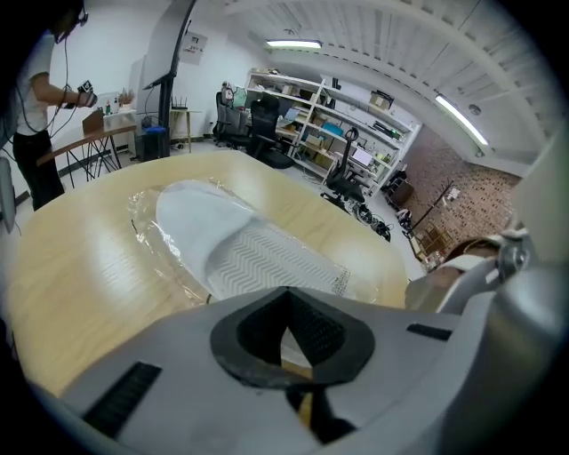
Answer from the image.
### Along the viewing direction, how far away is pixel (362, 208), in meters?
Depth: 2.324 m.

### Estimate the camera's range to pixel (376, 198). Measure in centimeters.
Roughly 363.8 cm.

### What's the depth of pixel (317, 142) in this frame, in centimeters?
Around 240.0 cm.

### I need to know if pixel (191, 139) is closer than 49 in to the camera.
Nope

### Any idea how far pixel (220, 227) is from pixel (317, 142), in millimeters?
Best guess: 2843 mm.

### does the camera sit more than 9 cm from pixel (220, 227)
Yep

